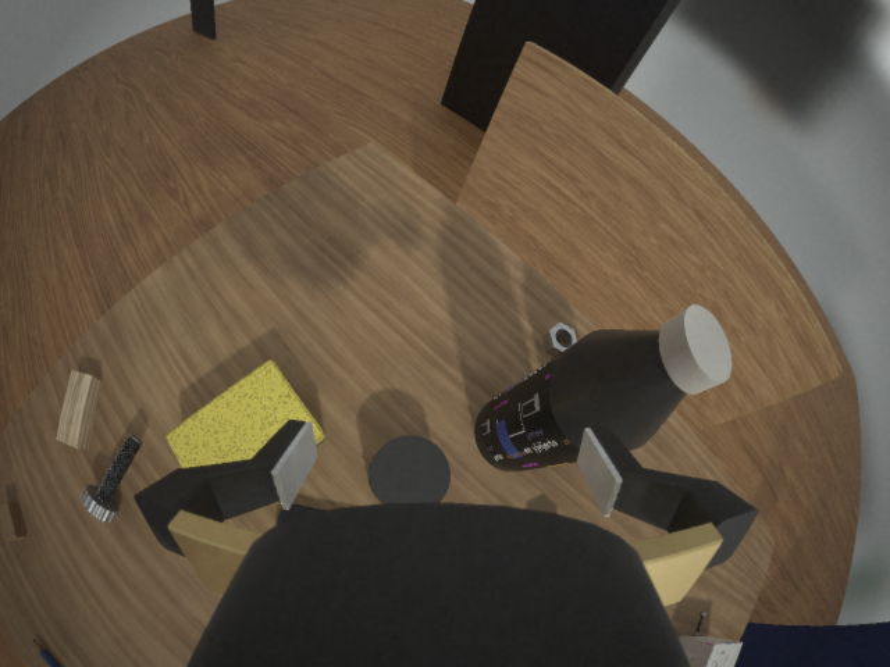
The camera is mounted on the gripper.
The remaining forward travel before the fingers are even with the bottle at (604, 391) is 0.031 m.
The gripper is lined up with the bottle at (604, 391) once it moves 0.060 m right and 0.003 m up.
Of the block at (78, 410) and the sponge at (239, 420), the one the claw is nearest to is the sponge.
Lining my fingers up with the cylinder at (409, 471) takes a sideways move of 0.023 m left.
Using the gripper's own axes, the move from the fingertips to the bolt at (103, 496) is 0.224 m left, 0.080 m down and 0.009 m forward.
For the TCP to aim directly at pixel (365, 293), the required in-plane correction is 0.066 m left and 0.014 m up.
To be in line with the nut at (563, 335), the fingertips should slide 0.098 m right.
